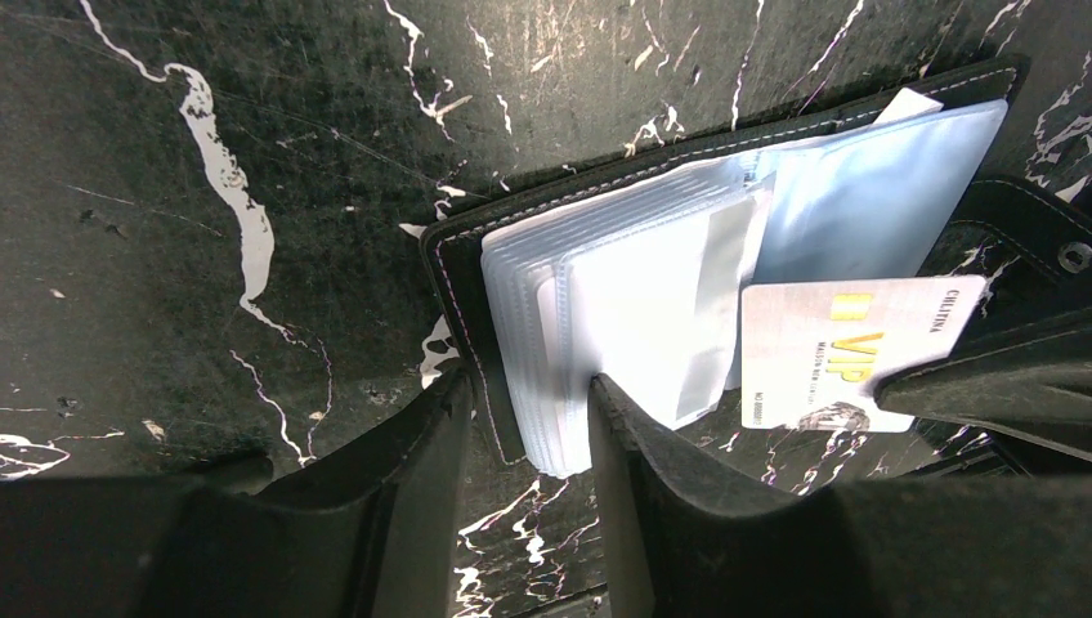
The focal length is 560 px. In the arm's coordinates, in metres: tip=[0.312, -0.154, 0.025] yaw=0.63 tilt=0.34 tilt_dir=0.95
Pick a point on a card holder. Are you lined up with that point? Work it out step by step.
Card holder: pixel (984, 83)
Spot straight below the gripper: (527, 380)
Gap right in the image ≈ 0.123 m
Gap up in the image ≈ 0.063 m
Image right, in the arm's axes = (cos(yaw), sin(yaw)) = (cos(0.63), sin(0.63)) = (0.808, 0.589)
Image up, in the arm's axes = (-sin(yaw), cos(yaw)) = (-0.589, 0.808)
Move = gap right * image right + gap up * image up = 0.123 * (0.808, 0.589) + 0.063 * (-0.589, 0.808) = (0.062, 0.123) m
Target = tip + move = (0.312, -0.154) + (0.062, 0.123) = (0.374, -0.031) m
Distance to move = sqrt(0.062^2 + 0.123^2) = 0.138 m
Lined up (within 0.02 m)? 0.138 >= 0.02, so no
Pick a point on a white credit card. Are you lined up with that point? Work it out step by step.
White credit card: pixel (836, 334)
Spot straight below the gripper: (527, 380)
Gap right in the image ≈ 0.087 m
Gap up in the image ≈ 0.004 m
Image right, in the arm's axes = (cos(yaw), sin(yaw)) = (cos(0.63), sin(0.63)) = (0.808, 0.589)
Image up, in the arm's axes = (-sin(yaw), cos(yaw)) = (-0.589, 0.808)
Move = gap right * image right + gap up * image up = 0.087 * (0.808, 0.589) + 0.004 * (-0.589, 0.808) = (0.068, 0.054) m
Target = tip + move = (0.312, -0.154) + (0.068, 0.054) = (0.380, -0.100) m
Distance to move = sqrt(0.068^2 + 0.054^2) = 0.087 m
Lined up (within 0.02 m)? 0.087 >= 0.02, so no
